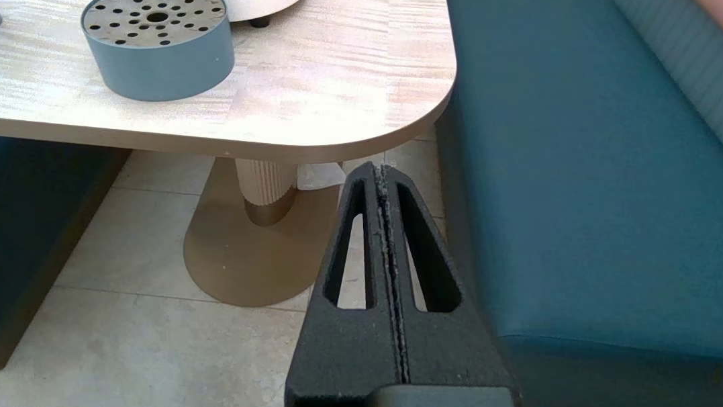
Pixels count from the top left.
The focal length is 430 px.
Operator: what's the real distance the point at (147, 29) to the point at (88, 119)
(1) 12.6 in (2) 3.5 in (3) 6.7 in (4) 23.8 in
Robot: (2) 3.5 in
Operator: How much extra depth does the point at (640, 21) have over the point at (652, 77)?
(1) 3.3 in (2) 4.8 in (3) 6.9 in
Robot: (3) 6.9 in
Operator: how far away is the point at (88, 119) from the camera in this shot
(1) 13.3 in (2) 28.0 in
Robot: (1) 13.3 in
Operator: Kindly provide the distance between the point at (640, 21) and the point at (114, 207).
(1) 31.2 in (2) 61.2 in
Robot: (2) 61.2 in
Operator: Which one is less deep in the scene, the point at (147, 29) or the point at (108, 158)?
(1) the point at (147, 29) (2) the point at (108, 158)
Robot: (1) the point at (147, 29)
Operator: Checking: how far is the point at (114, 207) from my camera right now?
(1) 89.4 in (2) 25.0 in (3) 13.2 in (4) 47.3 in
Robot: (4) 47.3 in
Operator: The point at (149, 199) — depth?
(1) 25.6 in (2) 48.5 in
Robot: (2) 48.5 in
